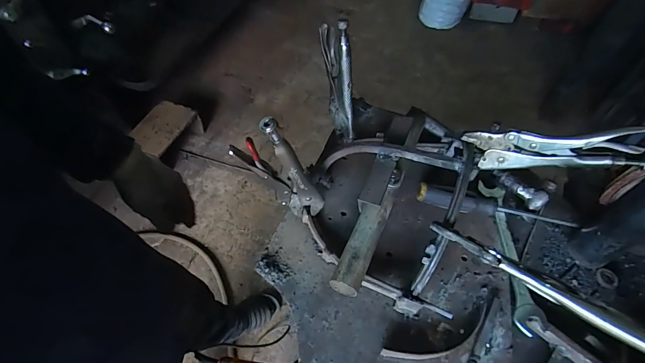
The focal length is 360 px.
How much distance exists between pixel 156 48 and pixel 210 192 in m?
0.926

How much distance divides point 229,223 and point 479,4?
2165 mm

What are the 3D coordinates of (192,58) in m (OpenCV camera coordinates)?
(-0.717, -0.679, 1.958)

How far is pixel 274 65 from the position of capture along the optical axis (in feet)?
6.729

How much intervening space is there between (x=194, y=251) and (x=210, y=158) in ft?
1.521

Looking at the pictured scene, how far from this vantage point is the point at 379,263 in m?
0.440

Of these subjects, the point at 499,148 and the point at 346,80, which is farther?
the point at 346,80

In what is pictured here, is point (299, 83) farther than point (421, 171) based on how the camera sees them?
Yes

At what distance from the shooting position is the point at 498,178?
516mm

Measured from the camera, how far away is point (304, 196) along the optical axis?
39.9 cm

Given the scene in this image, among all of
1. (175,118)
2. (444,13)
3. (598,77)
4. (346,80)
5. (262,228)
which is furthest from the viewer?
(444,13)

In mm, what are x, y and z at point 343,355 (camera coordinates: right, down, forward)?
(22, 181, 370)

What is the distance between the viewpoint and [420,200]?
0.478 metres

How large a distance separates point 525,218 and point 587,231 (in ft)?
0.237

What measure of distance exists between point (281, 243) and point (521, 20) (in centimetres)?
262.7

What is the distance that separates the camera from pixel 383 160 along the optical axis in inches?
16.25

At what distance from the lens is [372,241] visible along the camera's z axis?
15.93 inches

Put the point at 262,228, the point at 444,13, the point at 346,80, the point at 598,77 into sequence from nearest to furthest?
the point at 346,80 → the point at 262,228 → the point at 598,77 → the point at 444,13

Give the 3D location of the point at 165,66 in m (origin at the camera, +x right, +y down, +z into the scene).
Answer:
(-0.829, -0.610, 1.880)

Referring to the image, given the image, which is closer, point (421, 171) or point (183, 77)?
point (421, 171)

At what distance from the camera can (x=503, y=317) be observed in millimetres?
409

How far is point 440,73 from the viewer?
6.288ft

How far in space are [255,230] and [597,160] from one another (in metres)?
1.176
